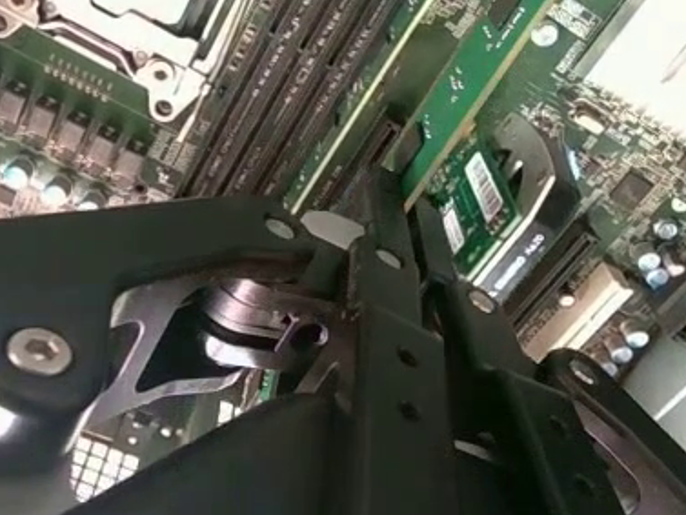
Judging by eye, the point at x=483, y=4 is 22.1 cm from the camera.
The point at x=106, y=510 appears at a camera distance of 6.4 cm.
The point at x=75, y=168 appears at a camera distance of 24.8 cm.
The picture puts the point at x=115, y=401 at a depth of 9.5 cm.
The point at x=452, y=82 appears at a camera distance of 16.6 cm.
